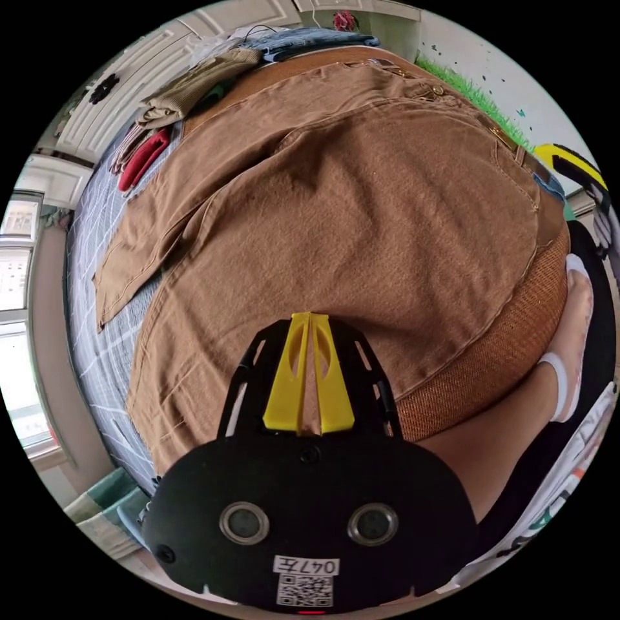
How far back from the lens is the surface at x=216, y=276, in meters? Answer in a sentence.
The surface at x=216, y=276 lies at roughly 0.456 meters from the camera.
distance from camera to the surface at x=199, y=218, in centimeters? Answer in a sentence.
From where the picture was taken, the surface at x=199, y=218 is about 40.3 centimeters away.
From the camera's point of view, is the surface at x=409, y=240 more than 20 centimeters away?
Yes
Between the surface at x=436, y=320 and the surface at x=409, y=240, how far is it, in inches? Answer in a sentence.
The vector from the surface at x=409, y=240 to the surface at x=436, y=320 has a length of 7.1 inches.
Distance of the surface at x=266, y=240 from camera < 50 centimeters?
Yes
